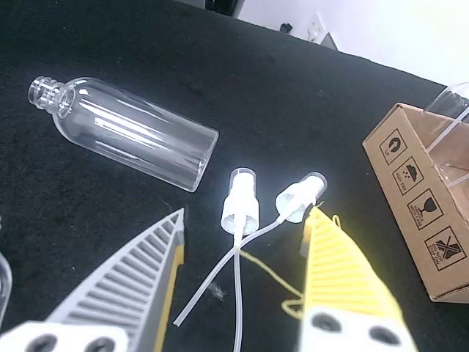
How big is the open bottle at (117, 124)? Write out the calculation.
Actual span ~ 12.2 cm
Edge pixels: (29, 86), (207, 163)
Apparent span = sqrt((207 - 29)**2 + (163 - 86)**2) = 194 px
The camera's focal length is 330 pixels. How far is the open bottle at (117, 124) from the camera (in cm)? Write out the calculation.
Distance = focal length * actual span / apparent span = 330 * 12.2 / 194 = 20.8 cm
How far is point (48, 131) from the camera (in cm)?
22.3
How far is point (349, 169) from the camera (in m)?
0.298
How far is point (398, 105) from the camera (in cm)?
29.9
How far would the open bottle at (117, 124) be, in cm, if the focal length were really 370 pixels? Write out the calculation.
Distance = focal length * actual span / apparent span = 370 * 12.2 / 194 = 23.3 cm
